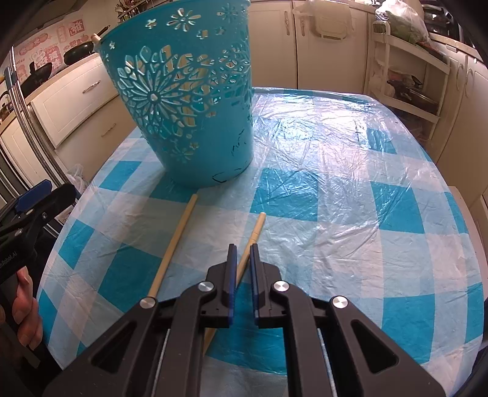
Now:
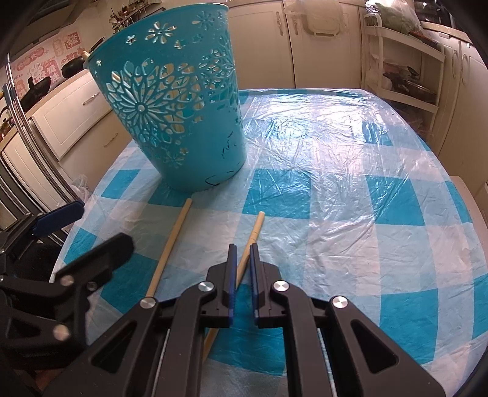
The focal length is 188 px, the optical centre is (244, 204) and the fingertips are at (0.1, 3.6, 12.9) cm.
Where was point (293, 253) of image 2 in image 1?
[302, 254]
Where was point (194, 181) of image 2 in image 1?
[201, 177]
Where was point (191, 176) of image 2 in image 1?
[198, 172]
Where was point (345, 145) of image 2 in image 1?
[351, 150]
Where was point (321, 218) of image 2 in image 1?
[328, 221]
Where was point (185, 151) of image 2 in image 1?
[195, 145]
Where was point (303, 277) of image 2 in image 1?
[311, 278]
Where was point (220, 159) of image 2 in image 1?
[229, 156]
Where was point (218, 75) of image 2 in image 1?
[236, 71]
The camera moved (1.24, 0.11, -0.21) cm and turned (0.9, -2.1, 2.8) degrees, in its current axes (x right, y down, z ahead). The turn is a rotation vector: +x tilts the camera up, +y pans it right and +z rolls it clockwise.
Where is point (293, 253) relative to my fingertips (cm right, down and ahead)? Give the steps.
In image 1: (302, 254)
Lens distortion: small
With the camera's turn undone = (302, 254) rotated by (-0.9, 2.1, -2.8) degrees = (312, 255)
Shift in x = 312 − 293 = 19 px
Pixels from centre = 312 − 244 = 68 px
Depth = (focal length × move right − pixels from centre × move ahead) / shift = (188 × 1.24 − 68 × (-0.21)) / 19 = (233.12 − (-14.28)) / 19 = 247.4 / 19 = 13.0 cm
Right of the camera ≈ 3.6 cm
Down from the camera ≈ 3.6 cm
From the fingertips = (right, down, depth) − fingertips = (3.6, 3.6, 13.0) − (0.1, 3.6, 12.9) = (3.5, 0.0, 0.1) cm
Would the fingertips close on that exact spot? maybe
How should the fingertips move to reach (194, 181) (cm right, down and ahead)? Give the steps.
In image 1: (201, 177)
Lens distortion: small
With the camera's turn undone = (201, 177) rotated by (-0.9, 2.1, -2.8) degrees = (207, 182)
Shift in x = 207 − 194 = 13 px
Pixels from centre = 207 − 244 = -37 px
Depth = (focal length × move right − pixels from centre × move ahead) / shift = (188 × 1.24 − (-37) × (-0.21)) / 13 = (233.12 − 7.77) / 13 = 225.35 / 13 = 17.3 cm
Right of the camera = (x − centre x) × depth / focal length = (194 − 244) × 17.3 / 188 = -4.6 cm
Down from the camera = (y − centre y) × depth / focal length = (181 − 204) × 17.3 / 188 = -2.1 cm
From the fingertips = (right, down, depth) − fingertips = (-4.6, -2.1, 17.3) − (0.1, 3.6, 12.9) = (-4.7, -5.7, 4.4) cm
Would the fingertips close on that exact spot? no
